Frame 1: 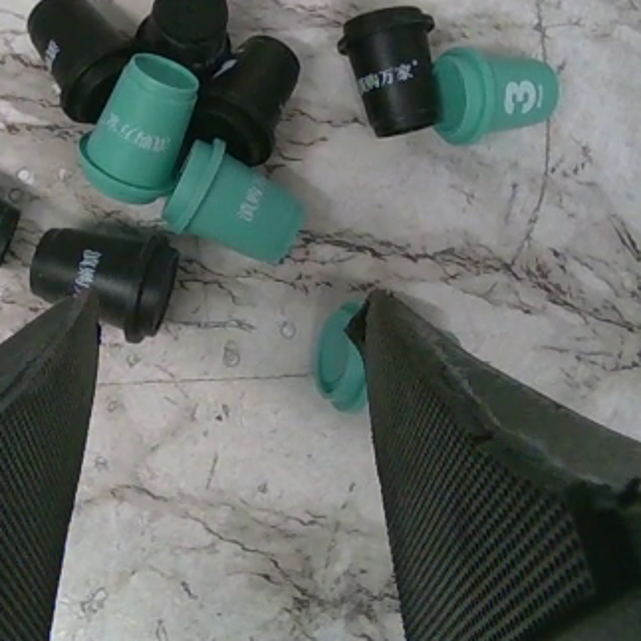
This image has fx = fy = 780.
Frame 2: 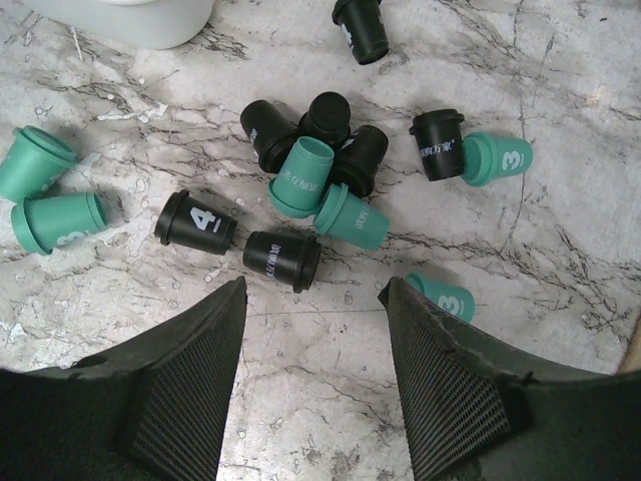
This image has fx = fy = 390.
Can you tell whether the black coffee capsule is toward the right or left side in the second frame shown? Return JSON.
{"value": "left"}
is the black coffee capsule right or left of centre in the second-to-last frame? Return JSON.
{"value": "left"}
